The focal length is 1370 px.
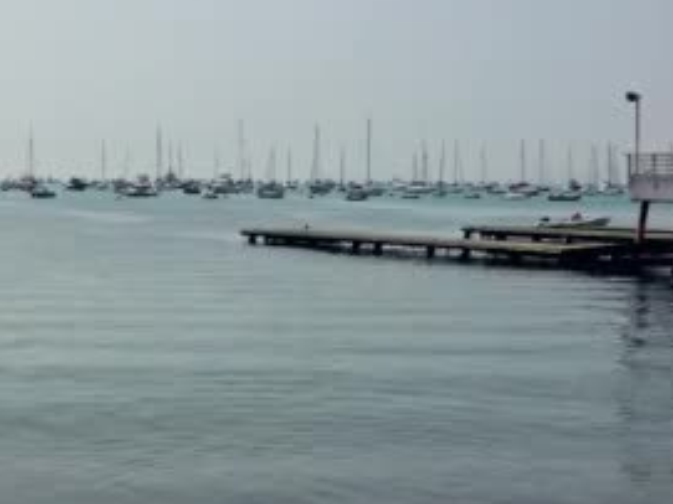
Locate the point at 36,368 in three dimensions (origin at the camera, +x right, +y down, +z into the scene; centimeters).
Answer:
(-621, 242, 2789)

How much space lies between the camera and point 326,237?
7516 cm

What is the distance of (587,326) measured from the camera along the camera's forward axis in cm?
3782

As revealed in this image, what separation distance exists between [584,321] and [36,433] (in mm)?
21826

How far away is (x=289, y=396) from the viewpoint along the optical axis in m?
24.8

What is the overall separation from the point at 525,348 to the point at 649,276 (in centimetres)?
2556

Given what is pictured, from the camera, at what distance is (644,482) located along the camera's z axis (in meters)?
18.1

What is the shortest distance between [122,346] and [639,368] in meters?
11.7

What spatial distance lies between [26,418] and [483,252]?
44.6 meters

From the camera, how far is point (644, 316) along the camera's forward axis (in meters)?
41.2

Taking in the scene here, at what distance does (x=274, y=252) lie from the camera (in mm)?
75053

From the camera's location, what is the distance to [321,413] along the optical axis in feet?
75.0

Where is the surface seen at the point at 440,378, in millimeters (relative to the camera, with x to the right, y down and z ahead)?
(2026, 2489, 27246)

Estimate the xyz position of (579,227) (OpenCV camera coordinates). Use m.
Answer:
(13.71, -1.41, 79.48)

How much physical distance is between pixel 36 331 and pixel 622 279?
90.8 feet

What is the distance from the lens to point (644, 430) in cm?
2213

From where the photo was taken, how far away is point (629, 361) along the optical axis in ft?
101
